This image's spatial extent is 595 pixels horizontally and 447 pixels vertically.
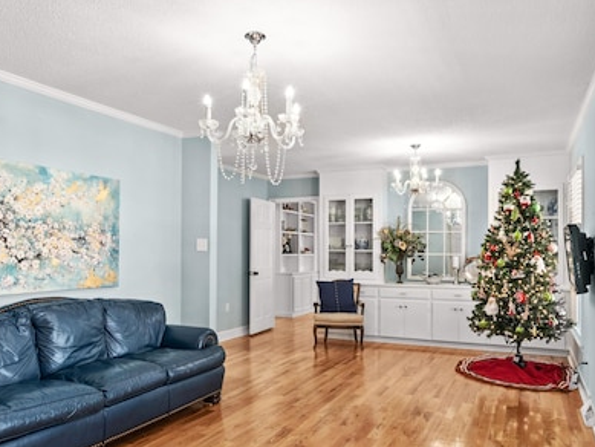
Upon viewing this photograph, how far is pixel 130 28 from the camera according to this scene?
10.2 ft

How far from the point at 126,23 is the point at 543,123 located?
4236 millimetres

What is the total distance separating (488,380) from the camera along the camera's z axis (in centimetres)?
488

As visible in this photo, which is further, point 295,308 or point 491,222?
point 295,308

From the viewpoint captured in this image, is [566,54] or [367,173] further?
[367,173]

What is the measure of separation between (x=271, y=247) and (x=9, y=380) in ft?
17.9

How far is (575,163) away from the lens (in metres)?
5.45

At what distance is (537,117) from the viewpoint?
16.7 feet

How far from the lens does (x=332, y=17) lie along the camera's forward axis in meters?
2.97

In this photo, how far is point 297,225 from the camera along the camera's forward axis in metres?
9.74

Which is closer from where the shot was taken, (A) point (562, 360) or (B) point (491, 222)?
(A) point (562, 360)

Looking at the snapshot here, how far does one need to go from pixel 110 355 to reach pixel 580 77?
14.1ft

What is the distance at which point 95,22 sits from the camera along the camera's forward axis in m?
3.03

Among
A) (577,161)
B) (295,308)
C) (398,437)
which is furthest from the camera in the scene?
(295,308)

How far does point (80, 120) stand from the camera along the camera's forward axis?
453 centimetres

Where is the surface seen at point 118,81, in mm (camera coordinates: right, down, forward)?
(-1426, -1114, 4075)

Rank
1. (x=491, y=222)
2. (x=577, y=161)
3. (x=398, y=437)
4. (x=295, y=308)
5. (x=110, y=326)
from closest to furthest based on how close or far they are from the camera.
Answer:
(x=398, y=437), (x=110, y=326), (x=577, y=161), (x=491, y=222), (x=295, y=308)

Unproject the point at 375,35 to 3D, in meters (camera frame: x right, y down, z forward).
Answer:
(0.48, -1.15, 3.21)

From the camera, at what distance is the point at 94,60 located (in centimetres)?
363

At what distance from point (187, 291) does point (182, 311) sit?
0.78 ft

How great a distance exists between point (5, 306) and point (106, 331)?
2.46 ft

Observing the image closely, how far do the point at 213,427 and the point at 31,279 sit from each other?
6.09 feet

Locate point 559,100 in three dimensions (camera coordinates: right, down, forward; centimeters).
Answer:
(232, -108, 456)
